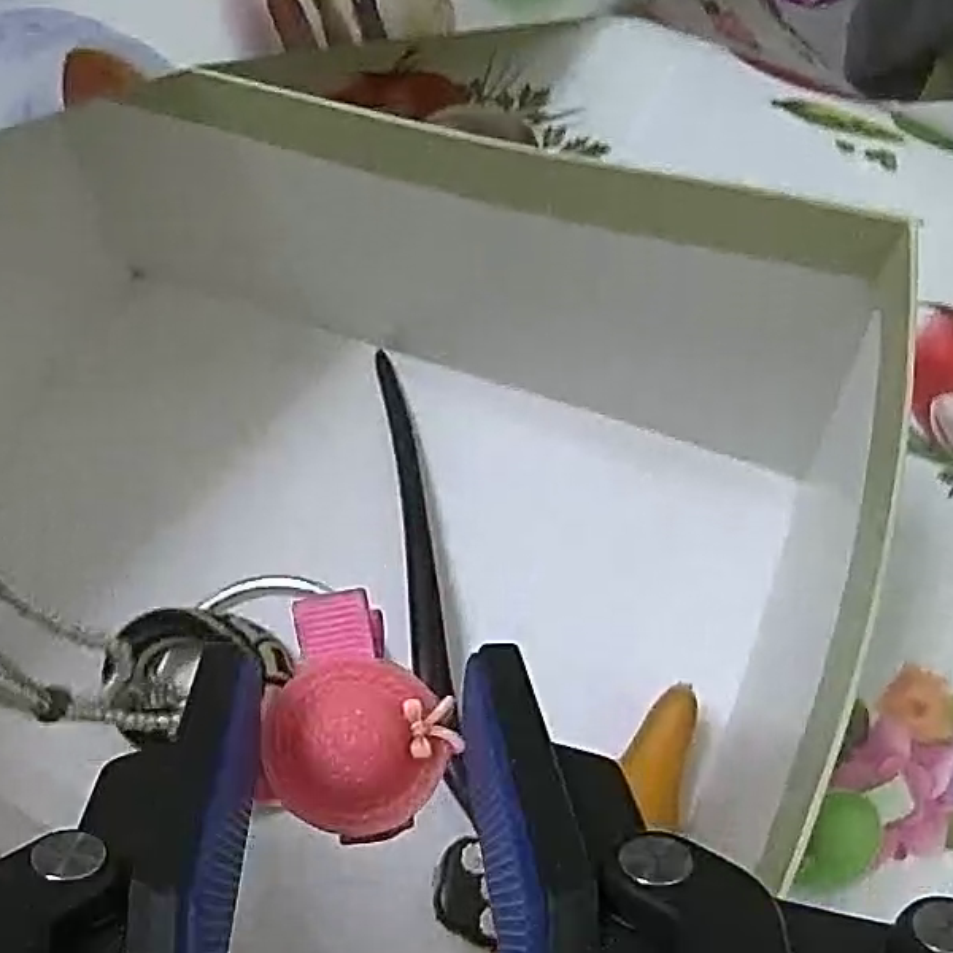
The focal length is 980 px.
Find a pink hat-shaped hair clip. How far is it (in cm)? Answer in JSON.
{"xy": [361, 740], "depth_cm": 11.7}
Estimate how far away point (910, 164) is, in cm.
31.1
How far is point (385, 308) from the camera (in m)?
0.280
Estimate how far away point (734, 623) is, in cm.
23.9
